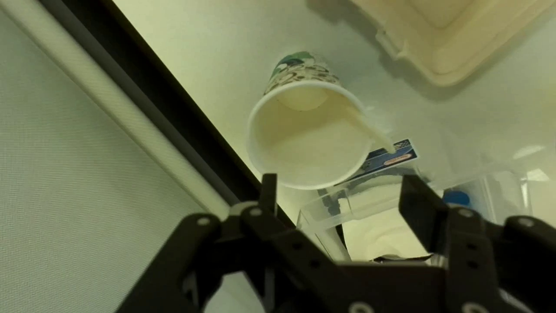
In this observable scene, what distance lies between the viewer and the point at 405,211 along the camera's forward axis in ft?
0.535

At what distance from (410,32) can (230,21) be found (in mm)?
158

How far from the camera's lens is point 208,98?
32.5cm

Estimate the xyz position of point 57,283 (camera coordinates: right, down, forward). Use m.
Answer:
(-0.158, 0.089, 0.226)

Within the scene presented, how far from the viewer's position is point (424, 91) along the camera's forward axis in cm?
31.9

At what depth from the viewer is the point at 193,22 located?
0.283 meters

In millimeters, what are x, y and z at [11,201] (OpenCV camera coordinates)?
(-185, 30, 220)

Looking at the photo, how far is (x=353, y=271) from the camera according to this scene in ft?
0.302

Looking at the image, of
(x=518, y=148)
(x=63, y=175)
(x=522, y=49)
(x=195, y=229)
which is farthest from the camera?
(x=518, y=148)

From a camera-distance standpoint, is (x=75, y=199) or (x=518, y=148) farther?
(x=518, y=148)

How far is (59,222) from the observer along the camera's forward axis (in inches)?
9.54

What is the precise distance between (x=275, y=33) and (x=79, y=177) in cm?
21.0

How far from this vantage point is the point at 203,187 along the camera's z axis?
41.4cm

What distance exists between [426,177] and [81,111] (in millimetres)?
376

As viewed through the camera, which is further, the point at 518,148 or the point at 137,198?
the point at 518,148

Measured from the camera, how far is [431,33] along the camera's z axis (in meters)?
0.281

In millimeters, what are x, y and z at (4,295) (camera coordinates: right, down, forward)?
(-171, 85, 199)

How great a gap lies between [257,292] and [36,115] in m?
0.251

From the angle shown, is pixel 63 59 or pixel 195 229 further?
pixel 63 59

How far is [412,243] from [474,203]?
106 mm

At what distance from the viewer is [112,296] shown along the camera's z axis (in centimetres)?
25.9

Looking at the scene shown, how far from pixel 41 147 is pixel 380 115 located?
12.10 inches

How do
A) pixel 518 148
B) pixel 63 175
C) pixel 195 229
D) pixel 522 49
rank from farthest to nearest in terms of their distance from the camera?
pixel 518 148, pixel 522 49, pixel 63 175, pixel 195 229
